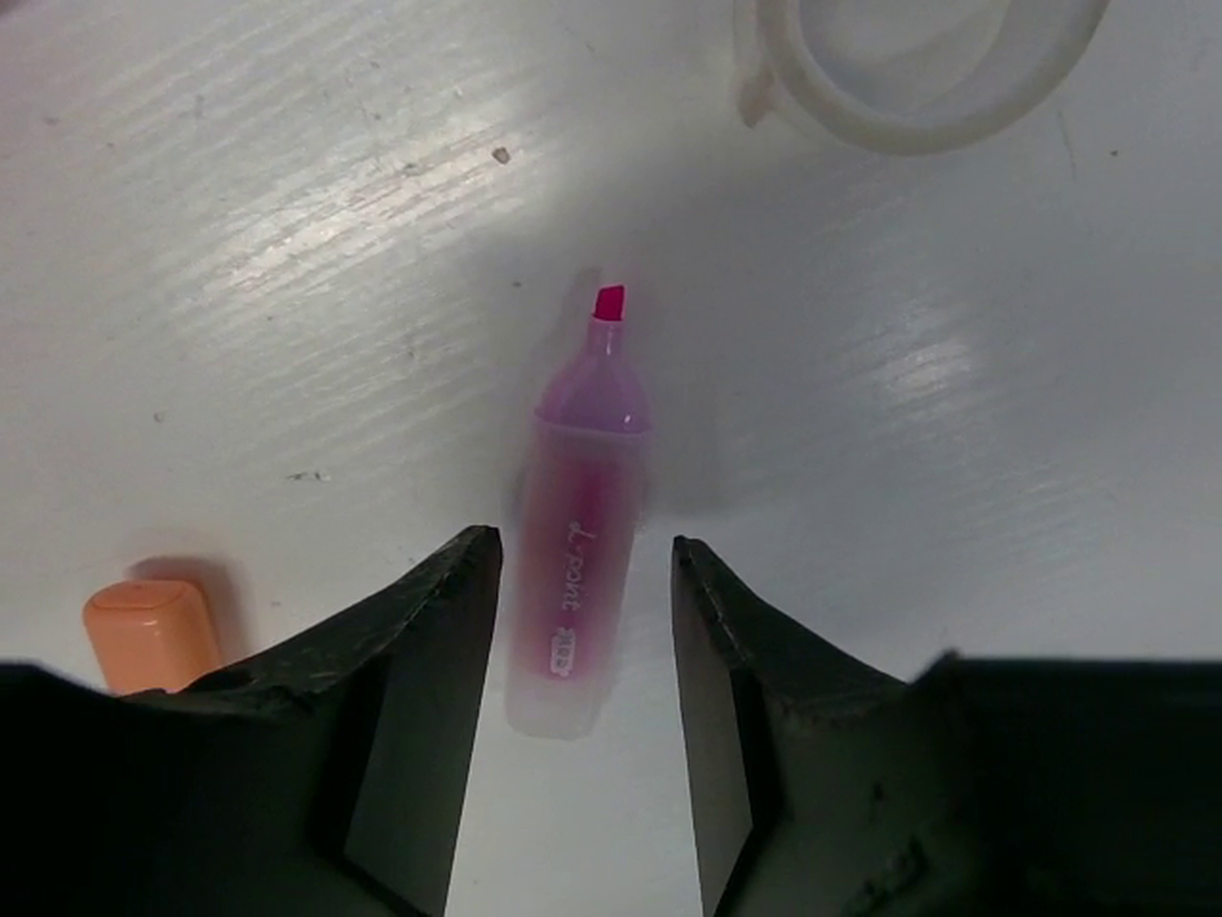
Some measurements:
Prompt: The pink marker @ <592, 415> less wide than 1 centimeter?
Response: no

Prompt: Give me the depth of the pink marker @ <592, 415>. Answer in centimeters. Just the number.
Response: 14.4

